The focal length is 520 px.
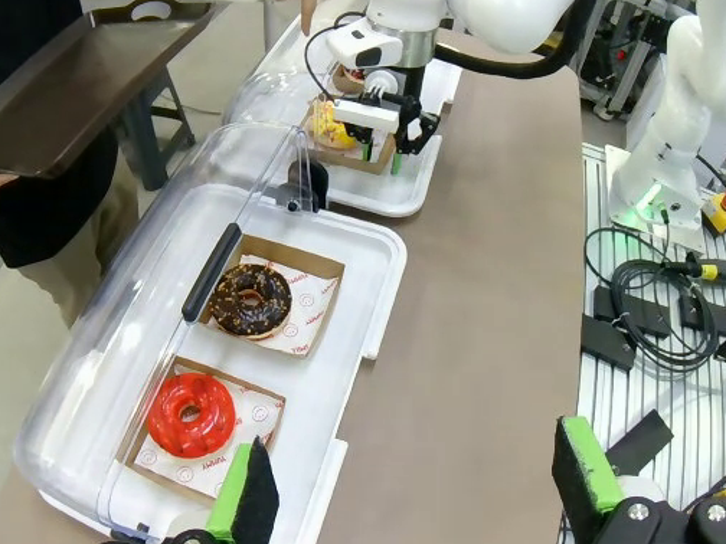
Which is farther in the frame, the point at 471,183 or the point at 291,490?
the point at 471,183

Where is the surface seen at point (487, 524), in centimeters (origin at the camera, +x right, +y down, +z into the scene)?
(13.0, 26.4, 49.2)

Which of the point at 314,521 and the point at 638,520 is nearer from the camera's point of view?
the point at 638,520

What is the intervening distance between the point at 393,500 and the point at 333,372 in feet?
0.503

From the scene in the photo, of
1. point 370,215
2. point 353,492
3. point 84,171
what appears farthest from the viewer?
point 84,171

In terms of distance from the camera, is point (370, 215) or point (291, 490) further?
point (370, 215)

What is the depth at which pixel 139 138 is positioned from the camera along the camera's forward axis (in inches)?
67.09

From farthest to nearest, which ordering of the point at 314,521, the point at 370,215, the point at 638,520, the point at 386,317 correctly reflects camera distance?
the point at 370,215 → the point at 386,317 → the point at 314,521 → the point at 638,520

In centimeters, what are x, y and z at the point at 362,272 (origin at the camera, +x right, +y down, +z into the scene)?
(-0.1, 0.1, 63.8)

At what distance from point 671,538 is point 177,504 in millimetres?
494

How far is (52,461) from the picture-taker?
465 mm

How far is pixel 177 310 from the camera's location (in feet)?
1.956

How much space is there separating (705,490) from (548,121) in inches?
27.05

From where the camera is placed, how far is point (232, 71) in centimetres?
235.2

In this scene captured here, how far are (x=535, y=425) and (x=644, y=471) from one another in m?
0.280

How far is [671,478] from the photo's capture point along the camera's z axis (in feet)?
2.184

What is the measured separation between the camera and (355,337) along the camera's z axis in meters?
0.589

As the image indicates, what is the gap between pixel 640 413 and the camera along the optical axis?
727 mm

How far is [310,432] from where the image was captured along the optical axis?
20.56 inches

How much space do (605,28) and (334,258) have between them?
2898 mm

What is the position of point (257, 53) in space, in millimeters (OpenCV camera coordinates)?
(-532, -1101, 2443)

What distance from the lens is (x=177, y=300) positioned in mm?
603

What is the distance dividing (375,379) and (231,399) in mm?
161
